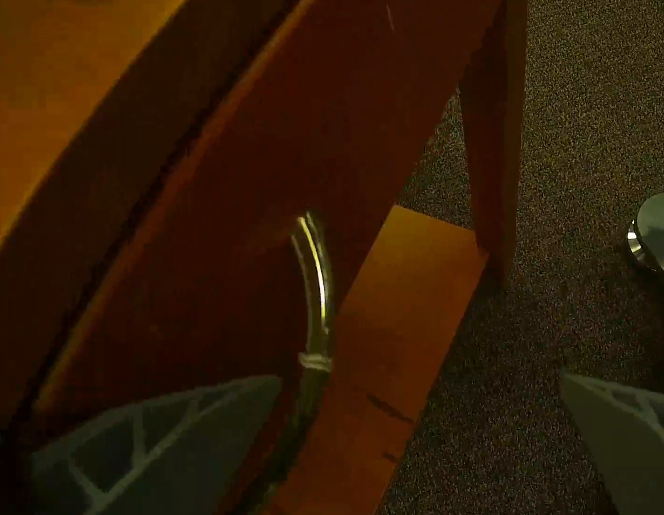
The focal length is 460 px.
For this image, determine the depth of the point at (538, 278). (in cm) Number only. 62.6
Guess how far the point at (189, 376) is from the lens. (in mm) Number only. 110
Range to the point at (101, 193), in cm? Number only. 7.6
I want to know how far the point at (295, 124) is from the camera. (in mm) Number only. 111
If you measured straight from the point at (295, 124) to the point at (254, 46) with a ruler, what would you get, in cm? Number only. 2.2
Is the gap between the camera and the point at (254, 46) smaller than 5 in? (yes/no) Yes.
